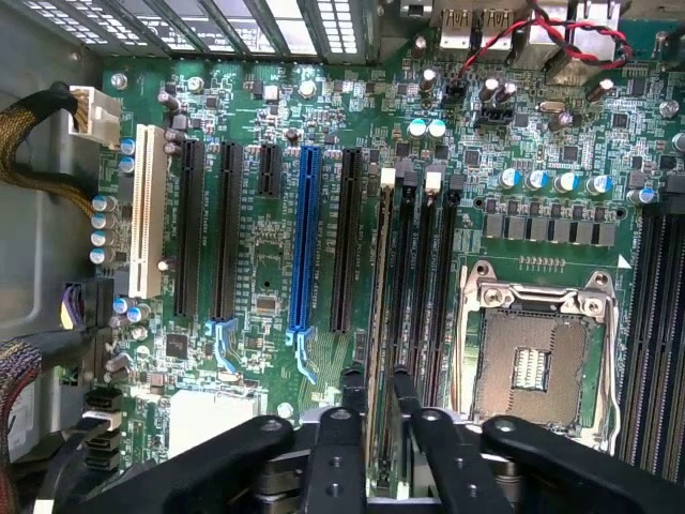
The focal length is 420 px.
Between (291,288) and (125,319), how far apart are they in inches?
3.53

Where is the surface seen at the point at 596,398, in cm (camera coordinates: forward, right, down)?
(20.3, 12.4, 6.7)

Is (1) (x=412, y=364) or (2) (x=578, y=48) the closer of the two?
(2) (x=578, y=48)

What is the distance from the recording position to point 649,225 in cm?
19.4

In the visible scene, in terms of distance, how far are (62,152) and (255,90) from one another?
3.99 inches

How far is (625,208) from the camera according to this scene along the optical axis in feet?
0.650

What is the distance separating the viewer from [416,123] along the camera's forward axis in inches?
7.78

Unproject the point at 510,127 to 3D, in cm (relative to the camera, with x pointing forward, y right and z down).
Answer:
(20.1, 8.1, -6.4)

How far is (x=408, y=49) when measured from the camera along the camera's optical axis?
0.204 metres

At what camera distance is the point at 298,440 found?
0.327 ft

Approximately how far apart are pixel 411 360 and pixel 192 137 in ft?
0.521

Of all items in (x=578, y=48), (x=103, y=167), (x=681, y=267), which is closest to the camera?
(x=578, y=48)

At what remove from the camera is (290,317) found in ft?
0.687

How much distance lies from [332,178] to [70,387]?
179 millimetres

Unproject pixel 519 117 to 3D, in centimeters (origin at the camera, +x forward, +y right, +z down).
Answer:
(20.0, 8.5, -6.9)

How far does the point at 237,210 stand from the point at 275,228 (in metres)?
0.022

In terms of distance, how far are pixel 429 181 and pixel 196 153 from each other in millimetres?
115

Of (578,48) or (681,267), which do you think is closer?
(578,48)

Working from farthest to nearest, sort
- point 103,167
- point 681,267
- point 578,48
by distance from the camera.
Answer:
point 103,167
point 681,267
point 578,48

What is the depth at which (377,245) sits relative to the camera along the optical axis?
20.9 cm

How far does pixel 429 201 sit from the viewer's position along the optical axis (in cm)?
19.9

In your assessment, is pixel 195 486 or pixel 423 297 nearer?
pixel 195 486

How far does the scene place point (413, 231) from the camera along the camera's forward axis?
0.207 meters
